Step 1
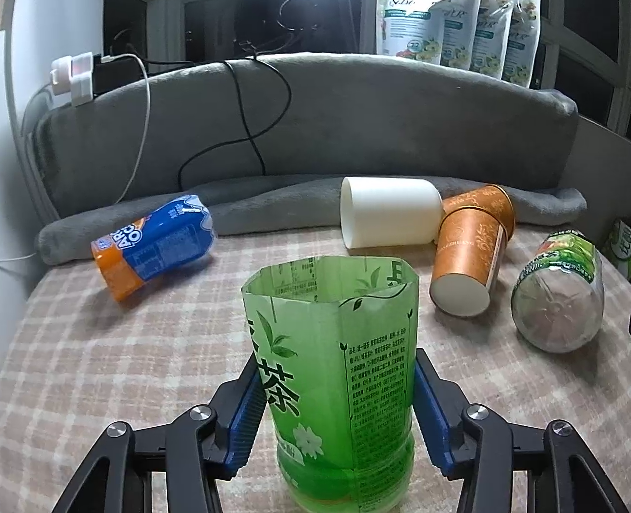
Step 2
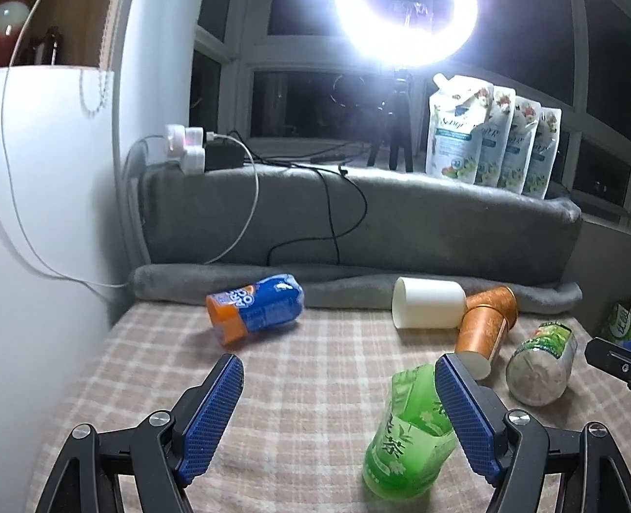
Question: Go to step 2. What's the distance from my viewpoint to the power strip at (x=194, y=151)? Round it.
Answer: Around 16 inches.

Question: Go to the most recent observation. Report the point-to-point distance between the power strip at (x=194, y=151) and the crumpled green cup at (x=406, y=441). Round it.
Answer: Approximately 17 inches.

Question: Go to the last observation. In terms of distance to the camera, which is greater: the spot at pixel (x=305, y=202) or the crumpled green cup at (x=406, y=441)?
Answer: It's the spot at pixel (x=305, y=202).

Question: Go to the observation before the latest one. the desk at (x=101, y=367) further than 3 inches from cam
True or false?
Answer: True.

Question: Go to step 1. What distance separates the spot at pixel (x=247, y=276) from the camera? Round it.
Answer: I'd say 11 inches.

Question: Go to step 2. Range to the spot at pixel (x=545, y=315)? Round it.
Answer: Roughly 17 inches from the viewpoint.

